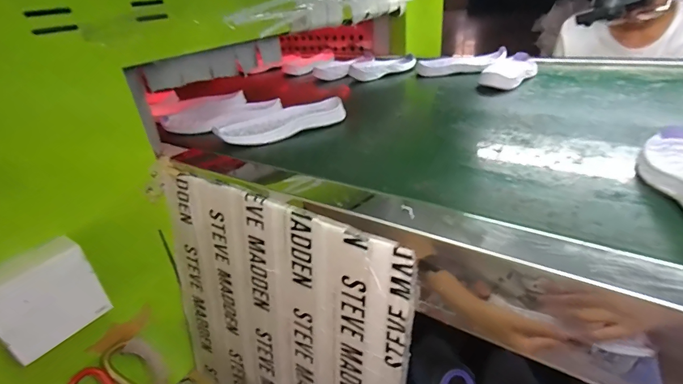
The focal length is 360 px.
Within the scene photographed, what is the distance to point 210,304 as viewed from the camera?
49.8cm

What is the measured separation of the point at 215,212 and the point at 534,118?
448mm

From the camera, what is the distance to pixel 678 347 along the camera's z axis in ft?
2.14

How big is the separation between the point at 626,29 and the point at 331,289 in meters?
1.29

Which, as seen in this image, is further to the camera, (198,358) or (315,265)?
(198,358)

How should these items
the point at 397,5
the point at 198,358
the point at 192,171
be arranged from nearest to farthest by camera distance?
the point at 192,171
the point at 198,358
the point at 397,5

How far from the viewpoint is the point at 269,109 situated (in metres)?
0.58

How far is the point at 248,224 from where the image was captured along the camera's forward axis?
391 millimetres

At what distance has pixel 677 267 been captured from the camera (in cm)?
22.8

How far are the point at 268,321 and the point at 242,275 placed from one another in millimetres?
62

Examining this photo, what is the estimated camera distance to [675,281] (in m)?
0.22

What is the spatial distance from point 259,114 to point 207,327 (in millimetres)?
331

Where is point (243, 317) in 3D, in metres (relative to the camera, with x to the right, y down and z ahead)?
(-0.125, 0.160, 0.459)

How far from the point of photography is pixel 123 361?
46.3 cm

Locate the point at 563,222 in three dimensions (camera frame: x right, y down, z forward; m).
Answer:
(0.178, 0.025, 0.292)

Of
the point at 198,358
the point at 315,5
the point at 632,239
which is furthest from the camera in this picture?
the point at 315,5

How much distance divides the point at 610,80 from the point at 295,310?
664 millimetres

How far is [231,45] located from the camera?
20.64 inches

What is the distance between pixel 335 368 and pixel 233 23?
46.5cm

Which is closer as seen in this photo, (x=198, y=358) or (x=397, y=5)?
(x=198, y=358)

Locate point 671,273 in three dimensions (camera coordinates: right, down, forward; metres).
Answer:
(0.203, 0.050, 0.224)

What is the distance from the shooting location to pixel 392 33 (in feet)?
3.25

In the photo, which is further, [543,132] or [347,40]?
[347,40]
